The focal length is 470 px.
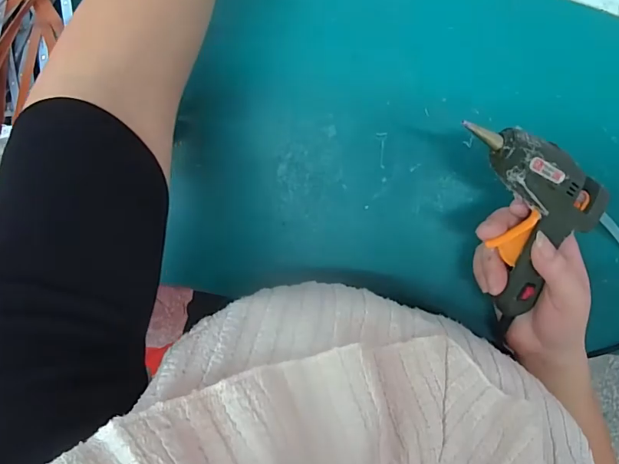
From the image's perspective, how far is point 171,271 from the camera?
41.8 centimetres

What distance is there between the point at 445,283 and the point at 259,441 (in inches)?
9.64

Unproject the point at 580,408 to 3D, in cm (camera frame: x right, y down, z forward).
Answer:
(21.2, 13.7, 30.6)

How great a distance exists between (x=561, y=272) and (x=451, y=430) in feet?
0.433

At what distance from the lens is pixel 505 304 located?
12.18 inches

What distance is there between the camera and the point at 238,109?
377 mm

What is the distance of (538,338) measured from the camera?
31.1cm

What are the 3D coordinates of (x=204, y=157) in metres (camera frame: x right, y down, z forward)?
(-0.089, -0.063, 0.391)

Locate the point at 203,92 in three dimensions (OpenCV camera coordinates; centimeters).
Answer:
(-9.0, -11.9, 38.4)

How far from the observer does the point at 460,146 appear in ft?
1.167

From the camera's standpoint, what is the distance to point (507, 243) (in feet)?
0.961

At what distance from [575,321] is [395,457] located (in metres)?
0.178

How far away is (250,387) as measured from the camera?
0.178m

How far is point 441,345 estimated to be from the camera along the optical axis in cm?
26.5

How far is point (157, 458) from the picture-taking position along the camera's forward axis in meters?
0.132
